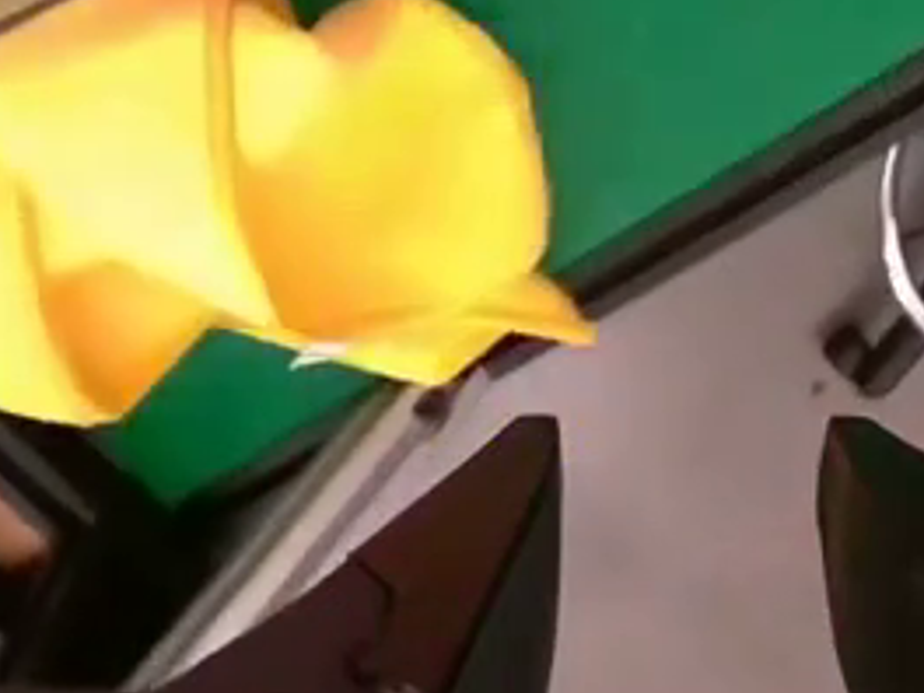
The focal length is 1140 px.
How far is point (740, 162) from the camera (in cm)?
30.2
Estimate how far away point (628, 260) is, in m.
0.310
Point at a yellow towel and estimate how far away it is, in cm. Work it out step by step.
Location: (180, 169)
Edge pixels: (20, 29), (67, 422)
Size in pixels = √((67 - 20)² + (422 - 29)²) = 396 px
Real size ≈ 8.1 cm
Distance = focal length · real size / size in pixels = 1140 · 8.1 / 396 = 23.3 cm
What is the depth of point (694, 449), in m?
1.373
